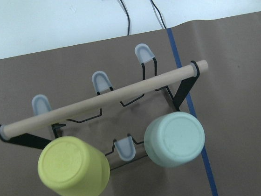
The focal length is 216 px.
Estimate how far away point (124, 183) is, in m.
0.389
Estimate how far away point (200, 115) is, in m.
0.420
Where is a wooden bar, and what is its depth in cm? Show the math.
Location: (102, 99)
Opposite edges: (0, 134), (195, 69)
Size in pixels = sqrt((195 - 0)**2 + (134 - 69)**2) = 206 px
Real size ~ 22.2 cm
Depth = focal length * real size / size in pixels = 216 * 22.2 / 206 = 23.3 cm
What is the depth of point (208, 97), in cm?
42.8
